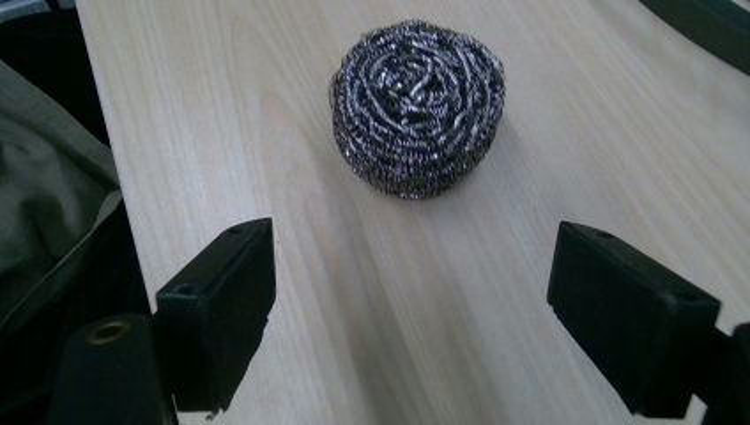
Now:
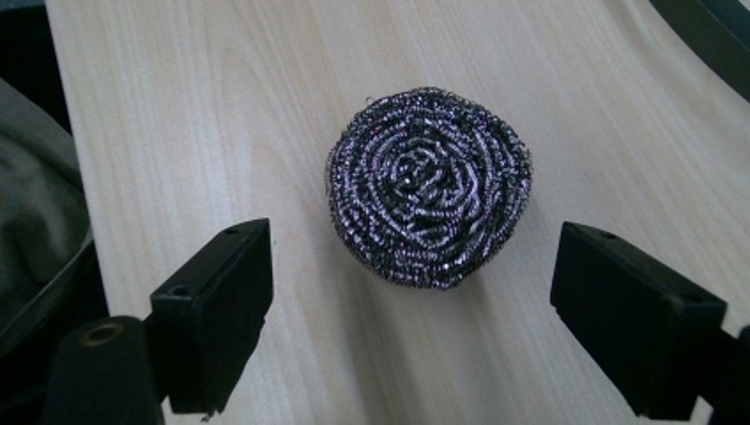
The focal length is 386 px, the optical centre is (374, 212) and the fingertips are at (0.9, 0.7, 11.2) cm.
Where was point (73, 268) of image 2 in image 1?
[87, 243]
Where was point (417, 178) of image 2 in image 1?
[408, 85]
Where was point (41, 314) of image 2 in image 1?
[57, 286]
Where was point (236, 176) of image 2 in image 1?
[247, 121]
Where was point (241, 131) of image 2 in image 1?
[250, 83]
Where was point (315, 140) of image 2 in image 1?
[316, 88]
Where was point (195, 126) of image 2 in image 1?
[209, 81]
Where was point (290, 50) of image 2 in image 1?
[291, 14]
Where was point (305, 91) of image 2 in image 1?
[305, 47]
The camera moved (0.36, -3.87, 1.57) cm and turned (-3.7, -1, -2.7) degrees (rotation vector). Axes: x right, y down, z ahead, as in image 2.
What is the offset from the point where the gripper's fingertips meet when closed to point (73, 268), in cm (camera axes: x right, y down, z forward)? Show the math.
Match in image 1: (87, 243)
Lens distortion: small
Without the rotation = (87, 243) rotated by (3.7, 1, 2.7) degrees = (97, 205)
Shift in y = 205 − 268 = -63 px
Pixels from centre = 205 − 212 = -7 px
Depth = (focal length × move down − pixels from centre × move ahead) ÷ shift = (386 × (-3.87) − (-7) × 1.57) ÷ (-63) = (-1493.82 − (-10.99)) ÷ (-63) = -1482.83 ÷ (-63) = 23.5 cm
Right of the camera ≈ -18.5 cm
Down from the camera ≈ 3.5 cm
From the fingertips = (right, down, depth) − fingertips = (-18.5, 3.5, 23.5) − (0.9, 0.7, 11.2) = (-19.4, 2.8, 12.3) cm
If I closed now, would that point be between the fingertips? no
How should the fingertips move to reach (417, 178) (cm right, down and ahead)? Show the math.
Match in image 1: (408, 85)
Lens distortion: small
Without the rotation = (408, 85) rotated by (3.7, 1, 2.7) degrees = (422, 58)
Shift in y = 58 − 178 = -120 px
Pixels from centre = 58 − 212 = -154 px
Depth = (focal length × move down − pixels from centre × move ahead) ÷ shift = (386 × (-3.87) − (-154) × 1.57) ÷ (-120) = (-1493.82 − (-241.78)) ÷ (-120) = -1252.04 ÷ (-120) = 10.4 cm
Right of the camera = (x − centre x) × depth ÷ focal length = (417 − 374) × 10.4 ÷ 386 = 1.2 cm
Down from the camera = (y − centre y) × depth ÷ focal length = (178 − 212) × 10.4 ÷ 386 = -0.9 cm
From the fingertips = (right, down, depth) − fingertips = (1.2, -0.9, 10.4) − (0.9, 0.7, 11.2) = (0.3, -1.6, -0.8) cm
If I closed now, would that point be between the fingertips? maybe
